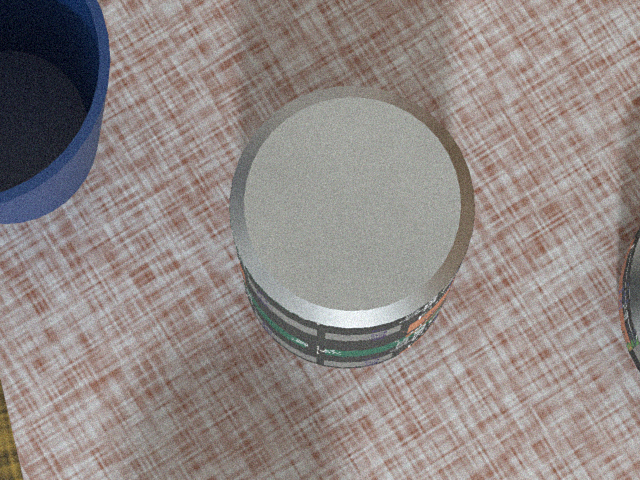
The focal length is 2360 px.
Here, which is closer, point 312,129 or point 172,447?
point 312,129

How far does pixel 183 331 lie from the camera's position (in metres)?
0.748

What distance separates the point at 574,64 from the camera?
76.1 centimetres

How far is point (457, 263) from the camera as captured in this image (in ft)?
2.071

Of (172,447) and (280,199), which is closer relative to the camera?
(280,199)

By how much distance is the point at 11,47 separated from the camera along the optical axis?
0.753m

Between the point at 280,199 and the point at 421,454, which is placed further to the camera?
the point at 421,454

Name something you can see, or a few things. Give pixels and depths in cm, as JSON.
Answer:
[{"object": "can", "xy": [350, 224], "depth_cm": 63.0}]

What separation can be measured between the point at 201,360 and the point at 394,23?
4.94 inches

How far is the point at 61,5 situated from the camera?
691 mm

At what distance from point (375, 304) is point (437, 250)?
2.2cm

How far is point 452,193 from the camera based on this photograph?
0.631 meters

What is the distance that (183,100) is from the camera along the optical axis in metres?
0.759

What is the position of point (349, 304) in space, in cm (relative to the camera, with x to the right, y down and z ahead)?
(0.8, 1.7, 62.6)

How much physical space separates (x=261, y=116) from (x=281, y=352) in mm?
76

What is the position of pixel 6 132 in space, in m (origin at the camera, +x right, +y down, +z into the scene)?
(-0.100, -0.034, 0.753)

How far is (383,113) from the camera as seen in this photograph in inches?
24.96

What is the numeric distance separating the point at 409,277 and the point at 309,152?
4.3 centimetres
